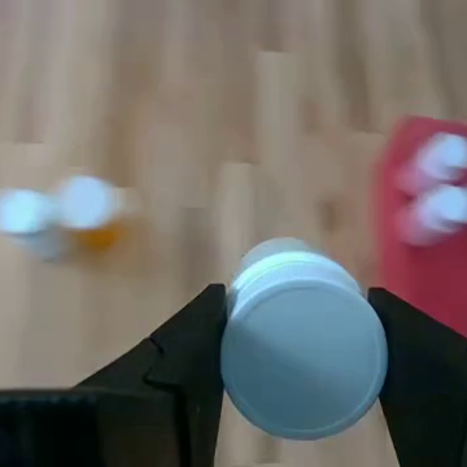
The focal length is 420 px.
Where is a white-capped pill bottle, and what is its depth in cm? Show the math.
Location: (302, 353)
Endpoints: (294, 438), (317, 251)
Span in pixels = sqrt((317 - 294)^2 + (438 - 251)^2) = 188 px
Actual span ≈ 4.3 cm
Distance from the camera = focal length * actual span / span in pixels = 420 * 4.3 / 188 = 9.6 cm
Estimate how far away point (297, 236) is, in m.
0.419
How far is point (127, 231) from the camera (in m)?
0.393
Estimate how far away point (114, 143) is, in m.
0.419
